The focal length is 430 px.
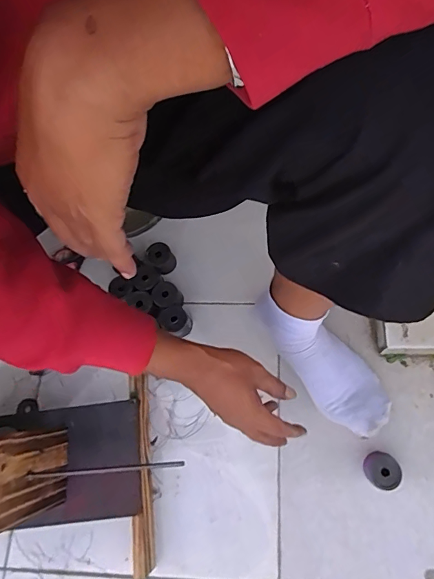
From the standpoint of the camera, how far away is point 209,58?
0.198 meters

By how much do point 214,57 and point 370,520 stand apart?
2.155 ft

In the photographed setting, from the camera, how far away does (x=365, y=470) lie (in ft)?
2.036

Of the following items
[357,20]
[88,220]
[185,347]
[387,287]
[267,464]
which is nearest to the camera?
[357,20]

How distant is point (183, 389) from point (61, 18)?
593mm

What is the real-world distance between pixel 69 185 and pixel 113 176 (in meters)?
0.028

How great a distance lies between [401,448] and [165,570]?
0.383 m

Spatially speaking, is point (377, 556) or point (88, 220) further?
point (377, 556)

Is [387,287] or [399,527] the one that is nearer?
[387,287]

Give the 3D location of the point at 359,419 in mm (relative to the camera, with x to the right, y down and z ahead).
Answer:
(204, 184, 612)

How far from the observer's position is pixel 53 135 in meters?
0.221

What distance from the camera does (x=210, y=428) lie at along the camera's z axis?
0.692 meters

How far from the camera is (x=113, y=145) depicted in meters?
0.226

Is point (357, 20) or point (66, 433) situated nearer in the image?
point (357, 20)

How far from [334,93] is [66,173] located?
0.179 metres

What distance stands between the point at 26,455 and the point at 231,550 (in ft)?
1.041

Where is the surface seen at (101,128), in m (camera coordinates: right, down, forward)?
(-0.059, -0.082, 0.214)

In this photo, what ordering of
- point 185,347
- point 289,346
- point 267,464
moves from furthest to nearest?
point 267,464 > point 289,346 > point 185,347

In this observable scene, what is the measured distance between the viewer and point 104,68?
192 mm

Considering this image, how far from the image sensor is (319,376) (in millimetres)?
638

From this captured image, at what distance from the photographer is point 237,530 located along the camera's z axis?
2.115ft

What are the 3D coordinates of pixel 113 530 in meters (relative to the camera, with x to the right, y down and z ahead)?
(-0.150, 0.349, 0.667)

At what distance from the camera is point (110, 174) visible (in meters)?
0.235
